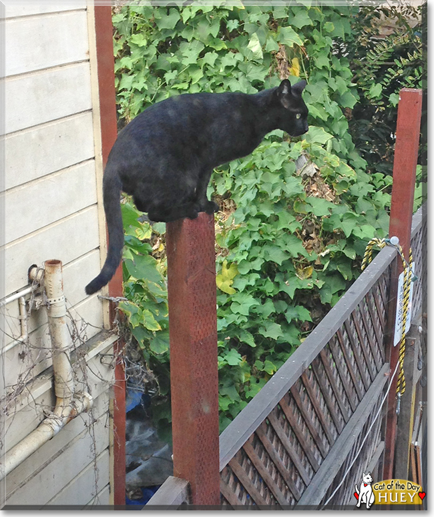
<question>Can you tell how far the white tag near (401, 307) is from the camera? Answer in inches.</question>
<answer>134.6 in.</answer>
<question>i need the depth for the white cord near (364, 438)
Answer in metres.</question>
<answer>3.199 m.</answer>
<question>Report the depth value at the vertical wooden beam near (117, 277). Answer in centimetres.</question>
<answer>294.4 cm.</answer>
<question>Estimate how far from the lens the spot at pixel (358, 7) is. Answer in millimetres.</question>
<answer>4669 mm.</answer>
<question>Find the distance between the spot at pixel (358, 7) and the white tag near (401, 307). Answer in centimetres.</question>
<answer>189.3 cm.</answer>
